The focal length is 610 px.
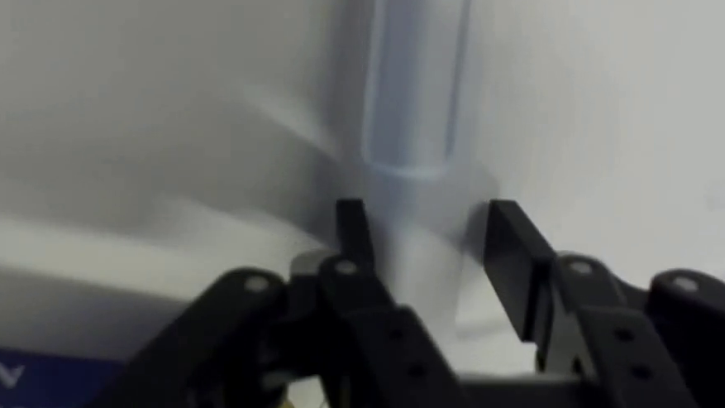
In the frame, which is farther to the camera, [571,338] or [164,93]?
[164,93]

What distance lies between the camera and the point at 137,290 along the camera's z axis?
14.8 cm

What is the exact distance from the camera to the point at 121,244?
14.2 cm

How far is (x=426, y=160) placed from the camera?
16.2 centimetres

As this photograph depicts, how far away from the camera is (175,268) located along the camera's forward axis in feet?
0.498

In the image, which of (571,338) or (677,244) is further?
(677,244)

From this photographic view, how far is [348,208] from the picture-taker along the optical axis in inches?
6.22

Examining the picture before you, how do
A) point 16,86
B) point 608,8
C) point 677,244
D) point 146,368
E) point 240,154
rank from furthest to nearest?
1. point 677,244
2. point 608,8
3. point 240,154
4. point 16,86
5. point 146,368

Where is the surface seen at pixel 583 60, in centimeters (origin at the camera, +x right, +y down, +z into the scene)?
(6.8, -4.5, 19.3)

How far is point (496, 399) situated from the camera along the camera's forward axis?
0.095m

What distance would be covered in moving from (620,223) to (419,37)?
12.8 cm

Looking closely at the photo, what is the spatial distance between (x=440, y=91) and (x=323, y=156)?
35 mm

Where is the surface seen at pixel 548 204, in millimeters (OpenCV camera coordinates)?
(62, 0, 211)

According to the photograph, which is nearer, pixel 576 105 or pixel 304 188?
pixel 304 188

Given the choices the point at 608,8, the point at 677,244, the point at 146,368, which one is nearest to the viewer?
the point at 146,368

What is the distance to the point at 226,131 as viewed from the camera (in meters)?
0.145

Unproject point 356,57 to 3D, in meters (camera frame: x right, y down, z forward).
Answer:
(-0.002, -0.038, 0.157)

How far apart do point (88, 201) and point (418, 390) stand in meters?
0.088

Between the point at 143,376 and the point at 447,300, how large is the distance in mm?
108

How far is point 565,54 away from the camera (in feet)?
0.617

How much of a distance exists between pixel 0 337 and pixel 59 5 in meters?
0.075

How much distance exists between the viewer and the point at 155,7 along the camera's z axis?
0.126m

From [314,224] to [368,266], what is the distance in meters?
0.042
